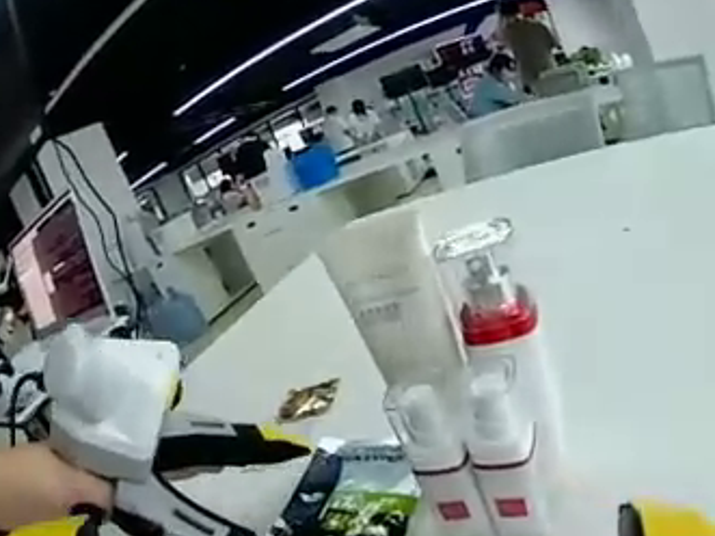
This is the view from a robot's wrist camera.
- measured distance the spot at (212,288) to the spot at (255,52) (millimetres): 2812
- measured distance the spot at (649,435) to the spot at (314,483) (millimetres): 251
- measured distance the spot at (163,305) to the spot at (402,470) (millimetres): 3508
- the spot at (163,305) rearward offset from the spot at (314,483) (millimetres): 3095
